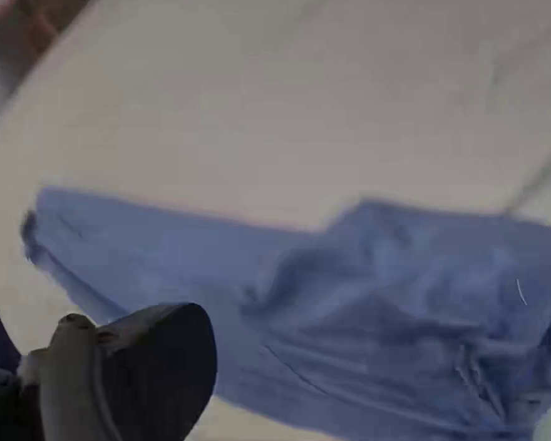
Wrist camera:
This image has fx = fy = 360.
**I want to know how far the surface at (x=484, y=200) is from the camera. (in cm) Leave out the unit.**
24.5

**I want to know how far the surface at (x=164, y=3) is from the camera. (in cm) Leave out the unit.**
76.0

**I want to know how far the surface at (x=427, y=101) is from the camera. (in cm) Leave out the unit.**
30.6

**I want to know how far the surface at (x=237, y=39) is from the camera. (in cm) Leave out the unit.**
50.6

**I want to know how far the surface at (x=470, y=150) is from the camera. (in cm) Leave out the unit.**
26.6

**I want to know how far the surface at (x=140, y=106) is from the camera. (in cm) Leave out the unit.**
54.2

